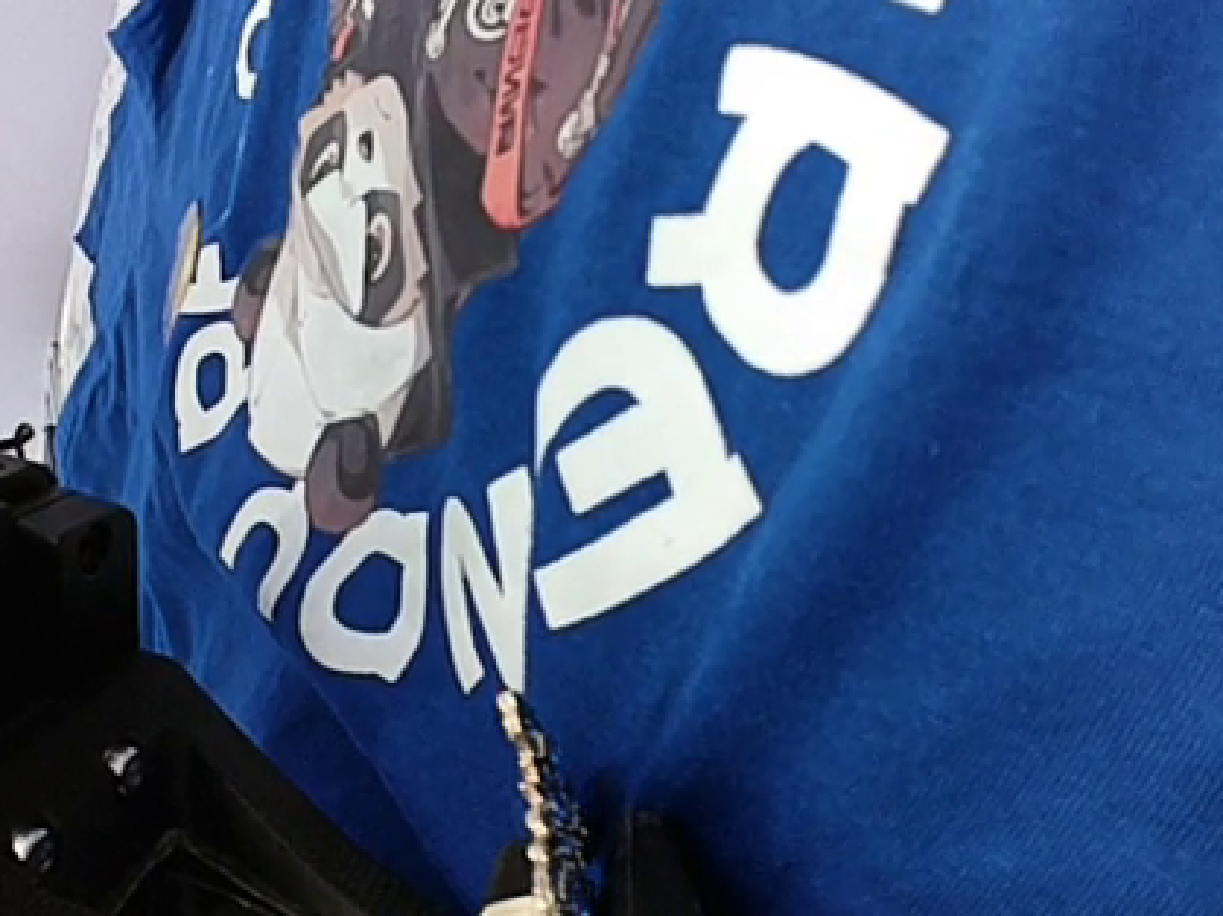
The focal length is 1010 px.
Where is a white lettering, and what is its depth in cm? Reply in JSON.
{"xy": [795, 103], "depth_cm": 8.9}
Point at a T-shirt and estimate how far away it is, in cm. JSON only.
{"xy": [789, 234], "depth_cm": 8.8}
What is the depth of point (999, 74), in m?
0.070
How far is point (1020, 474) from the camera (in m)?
0.067
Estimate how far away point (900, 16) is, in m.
0.079
